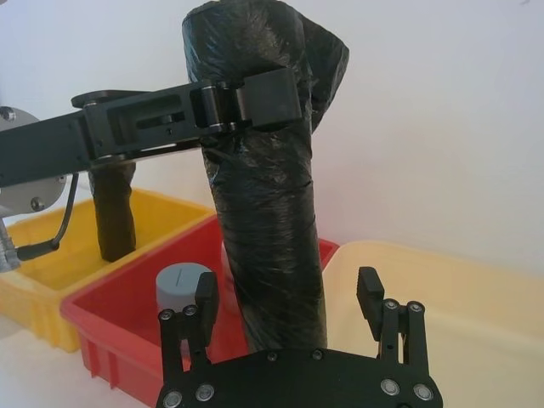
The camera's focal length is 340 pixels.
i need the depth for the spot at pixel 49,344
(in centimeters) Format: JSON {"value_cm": 31.7}
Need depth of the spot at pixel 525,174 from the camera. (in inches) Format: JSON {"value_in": 13.2}
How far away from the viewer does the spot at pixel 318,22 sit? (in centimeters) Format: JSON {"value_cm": 37.7}
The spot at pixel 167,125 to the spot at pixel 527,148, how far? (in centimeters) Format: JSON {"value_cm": 35.7}
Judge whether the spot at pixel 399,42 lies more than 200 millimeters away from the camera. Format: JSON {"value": true}
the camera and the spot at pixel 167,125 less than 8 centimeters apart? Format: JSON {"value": false}
